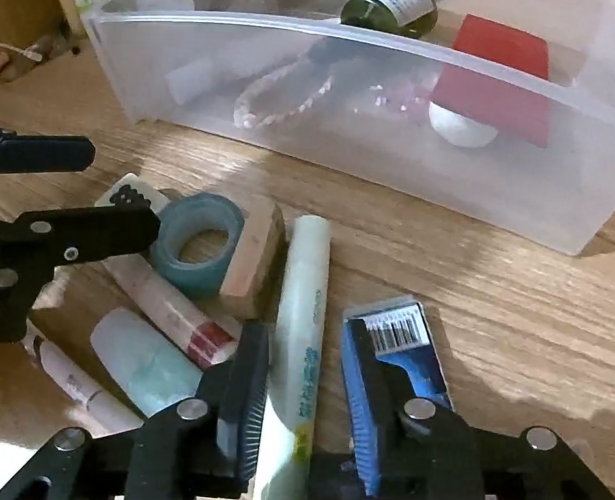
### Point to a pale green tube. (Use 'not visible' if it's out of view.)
(301,349)

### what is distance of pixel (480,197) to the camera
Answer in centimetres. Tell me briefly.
Estimated at 14.9 centimeters.

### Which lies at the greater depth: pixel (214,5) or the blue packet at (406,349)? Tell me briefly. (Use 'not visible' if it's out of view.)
Looks like pixel (214,5).

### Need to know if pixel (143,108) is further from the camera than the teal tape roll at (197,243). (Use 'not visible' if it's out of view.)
yes

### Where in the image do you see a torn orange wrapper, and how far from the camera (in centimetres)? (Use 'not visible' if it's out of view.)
not visible

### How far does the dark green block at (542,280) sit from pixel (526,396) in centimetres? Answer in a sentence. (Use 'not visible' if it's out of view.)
not visible

